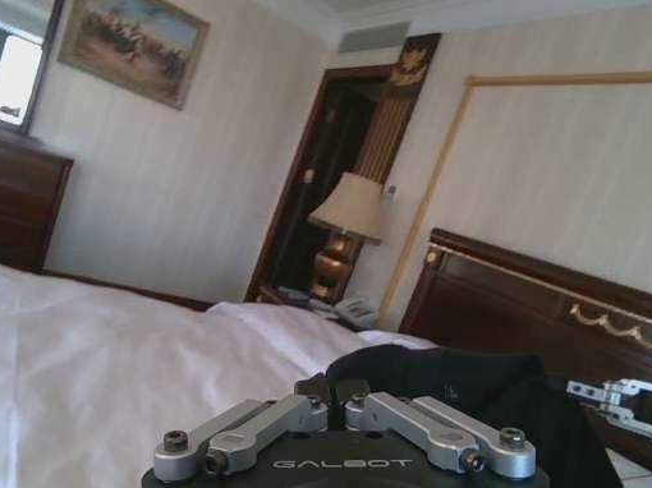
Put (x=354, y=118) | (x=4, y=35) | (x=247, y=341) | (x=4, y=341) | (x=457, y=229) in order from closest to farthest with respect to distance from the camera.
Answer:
1. (x=4, y=341)
2. (x=247, y=341)
3. (x=457, y=229)
4. (x=4, y=35)
5. (x=354, y=118)

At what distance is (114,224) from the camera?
338.0cm

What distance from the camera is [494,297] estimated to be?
7.224 feet

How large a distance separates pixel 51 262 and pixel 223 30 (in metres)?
1.941

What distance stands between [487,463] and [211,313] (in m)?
1.914

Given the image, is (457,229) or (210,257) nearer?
(457,229)

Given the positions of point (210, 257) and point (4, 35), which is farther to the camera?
point (210, 257)

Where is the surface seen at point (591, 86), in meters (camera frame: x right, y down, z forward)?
(1.091, -0.648, 2.166)

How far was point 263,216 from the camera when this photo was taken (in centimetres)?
396.7

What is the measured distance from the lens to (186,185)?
358.1 centimetres

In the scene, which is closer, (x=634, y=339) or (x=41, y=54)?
(x=634, y=339)

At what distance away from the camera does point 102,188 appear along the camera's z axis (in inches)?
129.53

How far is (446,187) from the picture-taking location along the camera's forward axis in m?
2.643

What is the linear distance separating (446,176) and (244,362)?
1686 mm

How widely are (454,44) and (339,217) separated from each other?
1.171 m

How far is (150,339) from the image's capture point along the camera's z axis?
1262 millimetres

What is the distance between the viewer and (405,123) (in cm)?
300.7

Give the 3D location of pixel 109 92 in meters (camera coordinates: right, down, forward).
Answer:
(-1.381, -0.962, 3.181)

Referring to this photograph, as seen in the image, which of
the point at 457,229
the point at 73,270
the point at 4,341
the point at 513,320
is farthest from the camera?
the point at 73,270

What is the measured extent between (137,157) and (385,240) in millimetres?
1766

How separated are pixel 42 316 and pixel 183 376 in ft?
1.186

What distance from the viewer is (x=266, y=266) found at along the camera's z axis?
3913 mm

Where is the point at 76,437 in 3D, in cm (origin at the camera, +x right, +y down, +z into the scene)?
(-39.3, 30.4, 75.2)
